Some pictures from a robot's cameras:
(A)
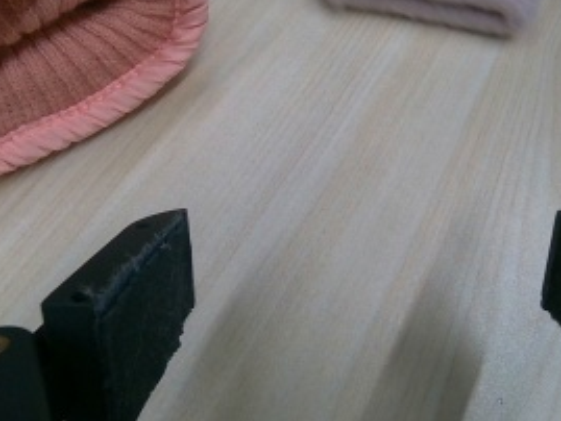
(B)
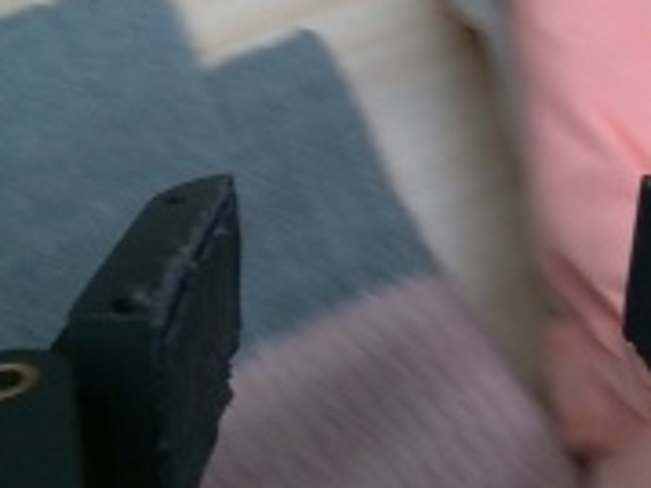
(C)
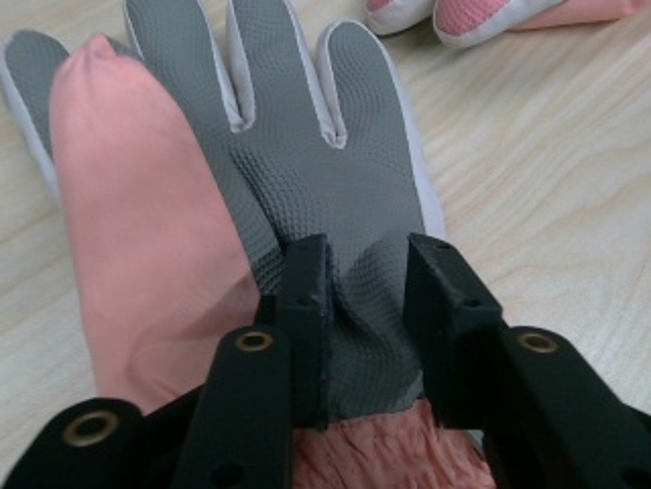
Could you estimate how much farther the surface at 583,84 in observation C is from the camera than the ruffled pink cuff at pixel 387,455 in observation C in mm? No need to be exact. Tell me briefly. 104 millimetres, approximately.
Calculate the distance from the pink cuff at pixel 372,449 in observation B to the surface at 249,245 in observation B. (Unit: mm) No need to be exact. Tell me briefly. About 48 millimetres.
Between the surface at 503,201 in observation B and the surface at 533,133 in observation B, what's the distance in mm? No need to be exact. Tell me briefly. Looks like 32 millimetres.
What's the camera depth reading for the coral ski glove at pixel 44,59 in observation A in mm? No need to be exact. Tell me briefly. 127 millimetres or so.
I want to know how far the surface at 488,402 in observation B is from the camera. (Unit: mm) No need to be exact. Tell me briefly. 154 millimetres.
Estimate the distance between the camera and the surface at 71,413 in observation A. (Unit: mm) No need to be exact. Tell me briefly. 69 millimetres.
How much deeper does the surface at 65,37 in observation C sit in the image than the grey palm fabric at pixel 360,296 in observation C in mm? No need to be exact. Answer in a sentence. The surface at 65,37 in observation C sits 70 millimetres further back.
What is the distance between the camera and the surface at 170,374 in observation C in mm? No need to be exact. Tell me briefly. Maybe 82 millimetres.
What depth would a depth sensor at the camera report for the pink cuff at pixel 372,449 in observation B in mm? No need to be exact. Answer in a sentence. I'd say 152 millimetres.
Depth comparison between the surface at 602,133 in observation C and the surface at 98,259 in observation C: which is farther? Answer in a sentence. The surface at 602,133 in observation C is the more distant one.
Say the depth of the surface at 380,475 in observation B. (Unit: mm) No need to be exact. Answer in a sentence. The surface at 380,475 in observation B sits about 151 millimetres away.
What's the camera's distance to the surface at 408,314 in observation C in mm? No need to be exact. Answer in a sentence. The depth is 94 millimetres.
